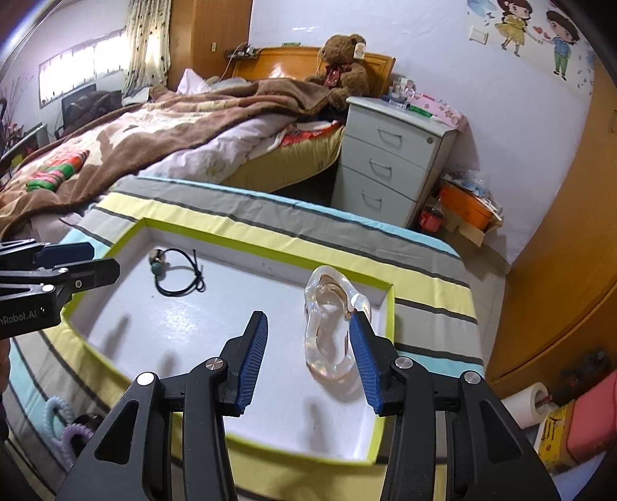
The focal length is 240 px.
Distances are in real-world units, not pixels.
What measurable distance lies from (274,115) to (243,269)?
74.6 cm

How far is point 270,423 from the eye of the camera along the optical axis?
5.38 inches

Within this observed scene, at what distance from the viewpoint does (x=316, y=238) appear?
10.80 inches

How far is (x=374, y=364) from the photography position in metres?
0.08

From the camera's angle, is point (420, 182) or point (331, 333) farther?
point (420, 182)

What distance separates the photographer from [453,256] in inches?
11.25

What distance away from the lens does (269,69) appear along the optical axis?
135.9 cm

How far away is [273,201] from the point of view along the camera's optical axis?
0.31 m

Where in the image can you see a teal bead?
(157,268)

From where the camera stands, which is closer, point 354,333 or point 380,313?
point 354,333

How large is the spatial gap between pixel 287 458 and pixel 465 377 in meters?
0.13

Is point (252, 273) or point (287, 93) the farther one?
point (287, 93)

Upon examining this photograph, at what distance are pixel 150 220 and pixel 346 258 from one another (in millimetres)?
226

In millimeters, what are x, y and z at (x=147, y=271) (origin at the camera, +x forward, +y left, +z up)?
(208, 166, -14)

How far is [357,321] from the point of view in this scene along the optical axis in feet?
0.36

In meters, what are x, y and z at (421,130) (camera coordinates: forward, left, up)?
(0.663, -0.395, 0.442)

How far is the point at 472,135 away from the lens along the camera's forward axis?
0.84 metres

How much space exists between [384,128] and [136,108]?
172.6cm
